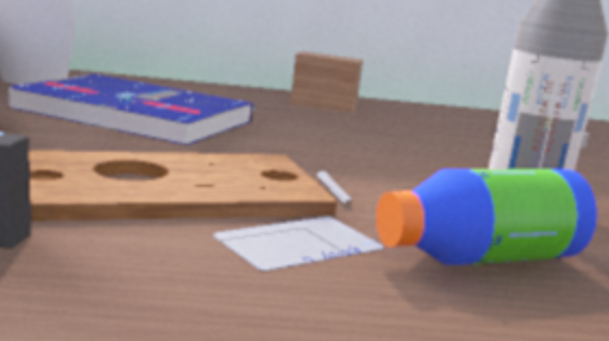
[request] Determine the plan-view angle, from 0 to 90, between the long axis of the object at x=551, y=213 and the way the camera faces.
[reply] 67 deg.
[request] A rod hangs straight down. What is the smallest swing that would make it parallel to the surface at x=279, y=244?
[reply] 90 deg.
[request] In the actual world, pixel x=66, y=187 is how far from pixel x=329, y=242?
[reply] 6.3 inches.
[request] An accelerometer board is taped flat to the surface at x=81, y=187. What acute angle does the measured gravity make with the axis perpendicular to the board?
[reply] 0 deg.
